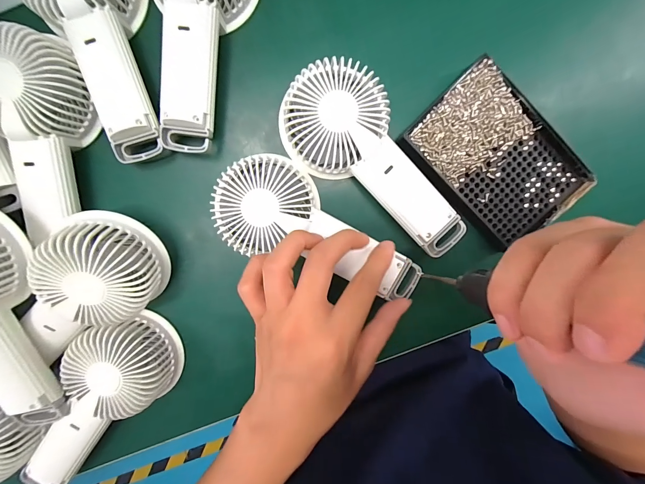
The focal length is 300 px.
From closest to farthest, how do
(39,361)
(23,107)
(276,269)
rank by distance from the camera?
(276,269)
(23,107)
(39,361)

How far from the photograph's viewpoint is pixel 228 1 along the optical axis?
230 millimetres

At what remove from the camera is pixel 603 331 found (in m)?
0.095

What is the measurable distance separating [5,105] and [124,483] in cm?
135.3

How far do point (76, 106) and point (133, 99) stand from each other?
49 mm

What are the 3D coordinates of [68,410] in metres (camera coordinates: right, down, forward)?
(-0.207, 0.137, 0.244)

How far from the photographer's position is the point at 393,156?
23.4 centimetres

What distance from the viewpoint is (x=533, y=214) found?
0.837ft

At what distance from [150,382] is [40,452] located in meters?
0.123

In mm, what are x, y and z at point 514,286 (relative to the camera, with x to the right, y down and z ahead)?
(80, 18, 125)

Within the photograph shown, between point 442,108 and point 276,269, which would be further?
point 442,108

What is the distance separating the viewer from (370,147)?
0.227m

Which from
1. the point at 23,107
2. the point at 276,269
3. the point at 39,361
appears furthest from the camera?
the point at 39,361

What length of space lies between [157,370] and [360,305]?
18.0 cm

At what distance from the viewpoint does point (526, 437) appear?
244 millimetres

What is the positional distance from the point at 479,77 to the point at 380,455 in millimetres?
313

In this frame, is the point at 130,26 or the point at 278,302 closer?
the point at 278,302

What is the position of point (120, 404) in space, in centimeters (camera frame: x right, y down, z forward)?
(-16.1, 13.0, 23.9)

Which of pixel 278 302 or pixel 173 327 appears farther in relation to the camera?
pixel 173 327

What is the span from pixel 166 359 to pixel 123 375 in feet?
0.102

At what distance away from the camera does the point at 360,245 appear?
21.3cm

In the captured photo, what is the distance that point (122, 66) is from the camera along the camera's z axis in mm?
224

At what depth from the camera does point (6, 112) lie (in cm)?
21.7
